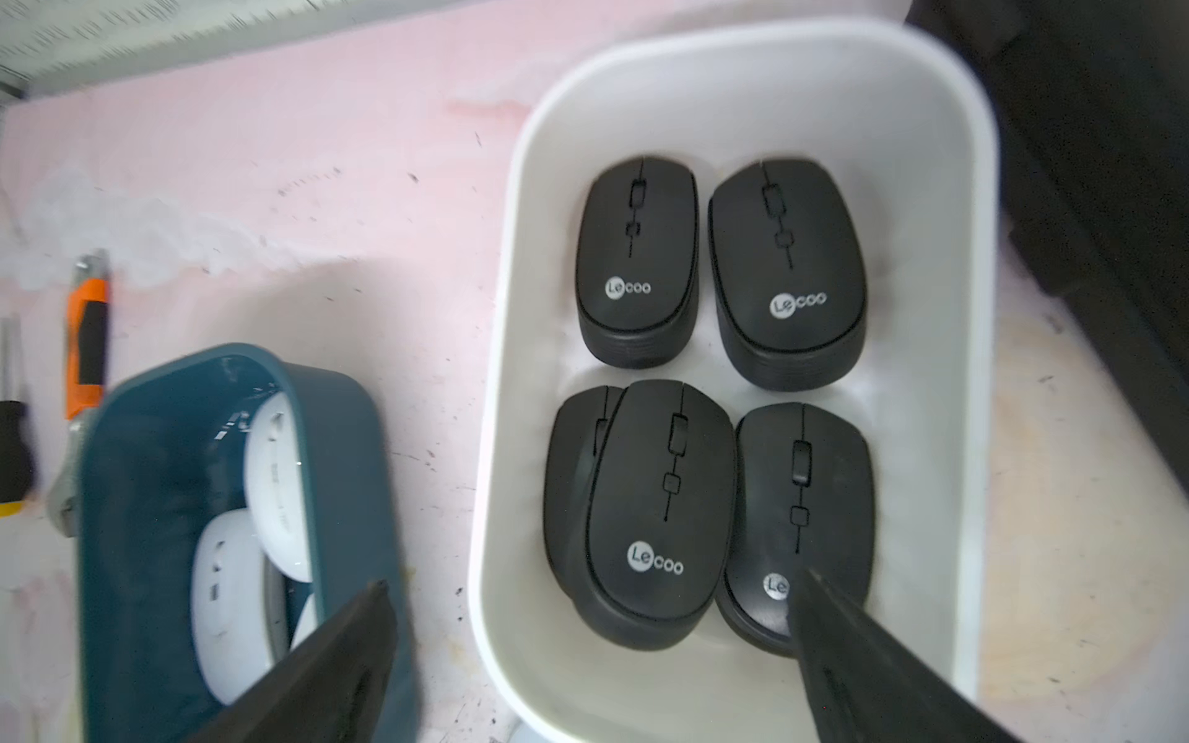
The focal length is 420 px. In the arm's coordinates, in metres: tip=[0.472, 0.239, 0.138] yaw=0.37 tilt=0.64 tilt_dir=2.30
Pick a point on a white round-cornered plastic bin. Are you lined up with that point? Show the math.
White round-cornered plastic bin: at (852, 94)
Spot straight below the gripper: (631, 535)
Gap right in the picture: about 0.084 m
Gap up in the picture: about 0.153 m
Picture right, in the arm's axes = (cos(yaw), sin(yaw)) = (cos(0.37), sin(0.37)) = (0.932, 0.362)
Picture up, in the arm's axes = (-sin(yaw), cos(yaw)) = (-0.362, 0.932)
Move = gap right * picture right + gap up * picture up = 0.084 * (0.932, 0.362) + 0.153 * (-0.362, 0.932) = (0.023, 0.173) m
Target = tip + move = (0.472, 0.239) + (0.023, 0.173) = (0.495, 0.412) m
Distance to move = sqrt(0.023^2 + 0.173^2) = 0.175 m
Lined up (within 0.02 m)? 0.175 >= 0.02, so no
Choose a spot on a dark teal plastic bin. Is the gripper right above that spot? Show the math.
Dark teal plastic bin: at (163, 470)
Spot straight below the gripper: (631, 535)
Gap right in the picture: about -0.299 m
Gap up in the picture: about 0.007 m
Picture right, in the arm's axes = (cos(yaw), sin(yaw)) = (cos(0.37), sin(0.37)) = (0.932, 0.362)
Picture up, in the arm's axes = (-sin(yaw), cos(yaw)) = (-0.362, 0.932)
Move = gap right * picture right + gap up * picture up = -0.299 * (0.932, 0.362) + 0.007 * (-0.362, 0.932) = (-0.281, -0.102) m
Target = tip + move = (0.472, 0.239) + (-0.281, -0.102) = (0.191, 0.137) m
Distance to move = sqrt((-0.281)^2 + (-0.102)^2) = 0.299 m
Lined up (within 0.02 m)? 0.299 >= 0.02, so no
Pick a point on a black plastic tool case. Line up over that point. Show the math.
Black plastic tool case: at (1079, 68)
Spot straight below the gripper: (631, 535)
Gap right in the picture: about 0.140 m
Gap up in the picture: about 0.138 m
Picture right, in the arm's axes = (cos(yaw), sin(yaw)) = (cos(0.37), sin(0.37)) = (0.932, 0.362)
Picture up, in the arm's axes = (-sin(yaw), cos(yaw)) = (-0.362, 0.932)
Move = gap right * picture right + gap up * picture up = 0.140 * (0.932, 0.362) + 0.138 * (-0.362, 0.932) = (0.081, 0.179) m
Target = tip + move = (0.472, 0.239) + (0.081, 0.179) = (0.553, 0.418) m
Distance to move = sqrt(0.081^2 + 0.179^2) = 0.196 m
Lined up to begin with (within 0.02 m)? 0.196 >= 0.02, so no
